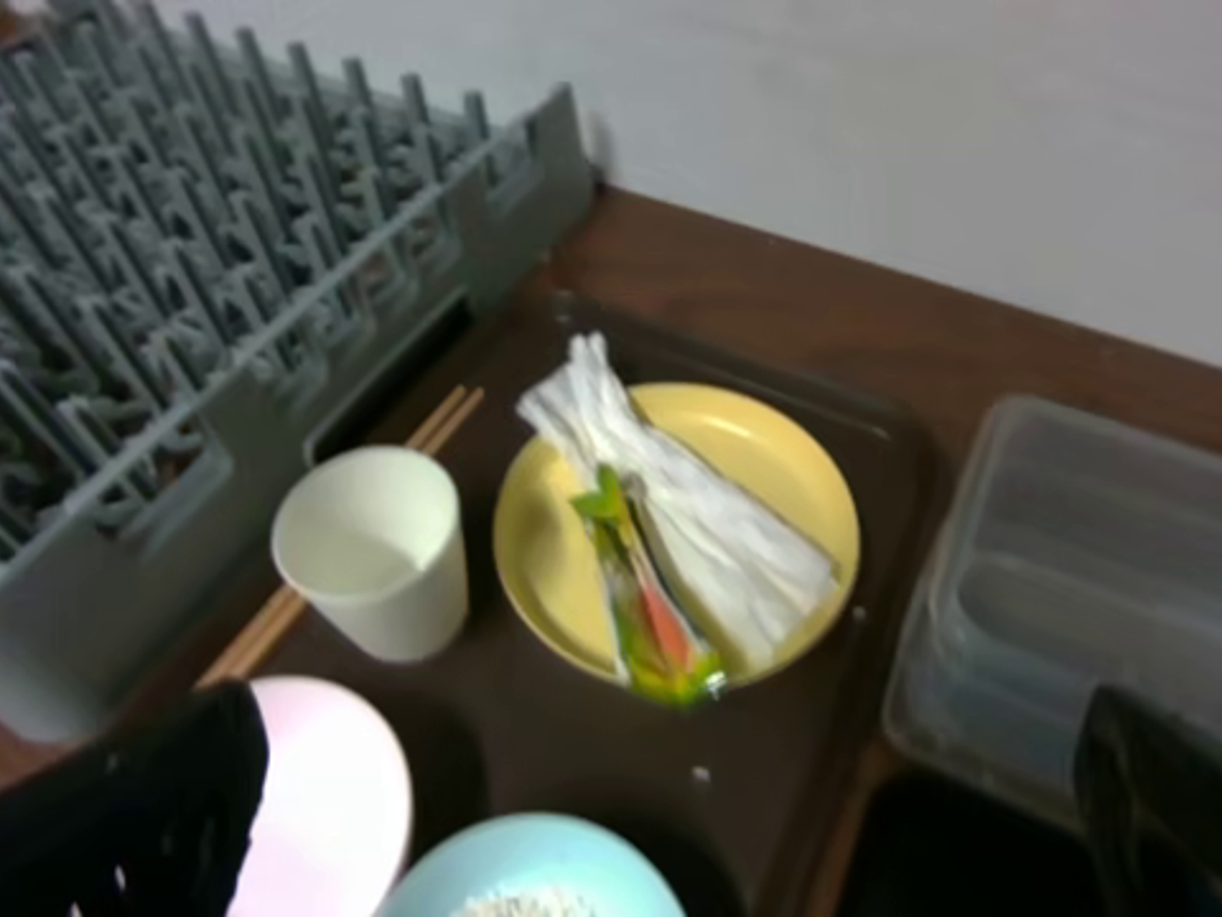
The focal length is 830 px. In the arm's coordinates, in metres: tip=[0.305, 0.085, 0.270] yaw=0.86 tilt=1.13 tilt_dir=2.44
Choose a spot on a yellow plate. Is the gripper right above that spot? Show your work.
Yellow plate: at (749, 441)
Spot straight below the gripper: below the picture
Error right in the picture ~ 0.042 m
Error up in the picture ~ 0.278 m
Picture right, in the arm's axes = (cos(yaw), sin(yaw)) = (cos(0.86), sin(0.86)) = (0.652, 0.758)
Picture up, in the arm's axes = (-sin(yaw), cos(yaw)) = (-0.758, 0.652)
Move = error right * picture right + error up * picture up = 0.042 * (0.652, 0.758) + 0.278 * (-0.758, 0.652) = (-0.183, 0.213) m
Target = tip + move = (0.305, 0.085) + (-0.183, 0.213) = (0.122, 0.298) m
Length of the move = sqrt((-0.183)**2 + 0.213**2) = 0.281 m
Lined up (within 0.02 m)? 0.281 >= 0.02, so no
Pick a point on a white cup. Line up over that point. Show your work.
White cup: at (370, 520)
Spot straight below the gripper: below the picture
Error right in the picture ~ -0.142 m
Error up in the picture ~ 0.191 m
Picture right, in the arm's axes = (cos(yaw), sin(yaw)) = (cos(0.86), sin(0.86)) = (0.652, 0.758)
Picture up, in the arm's axes = (-sin(yaw), cos(yaw)) = (-0.758, 0.652)
Move = error right * picture right + error up * picture up = -0.142 * (0.652, 0.758) + 0.191 * (-0.758, 0.652) = (-0.237, 0.017) m
Target = tip + move = (0.305, 0.085) + (-0.237, 0.017) = (0.068, 0.102) m
Length of the move = sqrt((-0.237)**2 + 0.017**2) = 0.238 m
Already lined up (within 0.02 m)? 0.238 >= 0.02, so no
